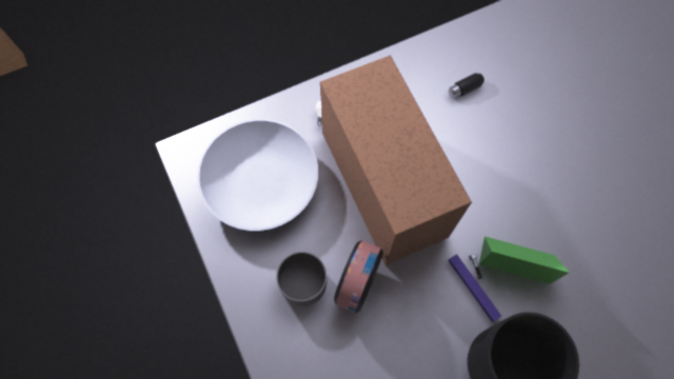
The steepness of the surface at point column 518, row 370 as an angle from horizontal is 0 deg.
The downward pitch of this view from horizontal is 69 deg.
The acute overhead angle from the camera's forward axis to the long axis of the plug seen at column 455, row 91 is 62 deg.
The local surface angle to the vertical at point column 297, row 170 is 57 deg.
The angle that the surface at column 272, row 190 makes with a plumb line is 90 deg.
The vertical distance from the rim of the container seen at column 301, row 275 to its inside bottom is 1.4 inches.
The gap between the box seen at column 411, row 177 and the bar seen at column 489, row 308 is 1.0 inches.
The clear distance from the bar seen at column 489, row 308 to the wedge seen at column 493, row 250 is 0.7 inches.
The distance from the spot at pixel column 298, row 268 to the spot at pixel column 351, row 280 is 4.1 inches.
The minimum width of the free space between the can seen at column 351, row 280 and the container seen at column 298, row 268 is 0.7 inches.
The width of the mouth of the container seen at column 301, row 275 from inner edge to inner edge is 2.3 inches.
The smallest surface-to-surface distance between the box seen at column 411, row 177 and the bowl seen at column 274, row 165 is 1.1 inches.
